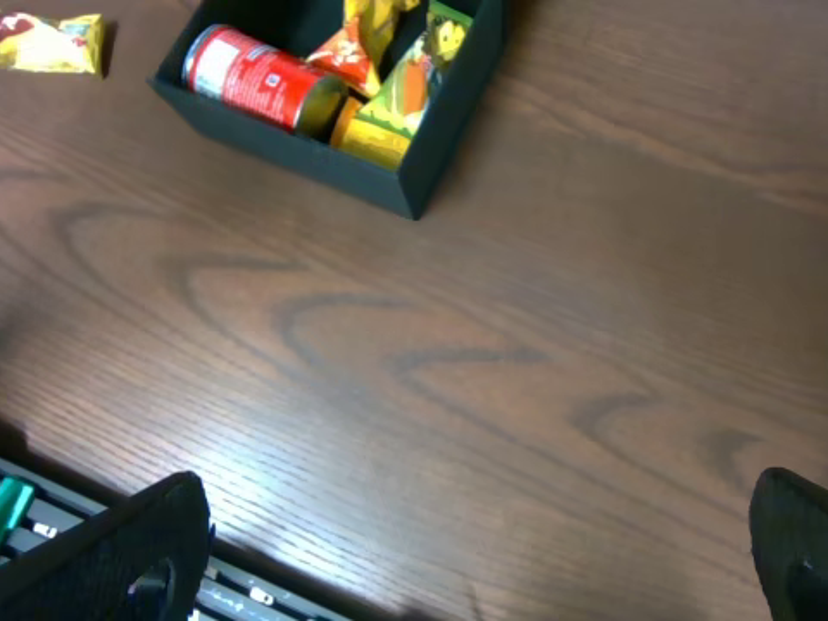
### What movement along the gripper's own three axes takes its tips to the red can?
16.6 cm left, 6.0 cm up and 35.6 cm forward, relative to the hand.

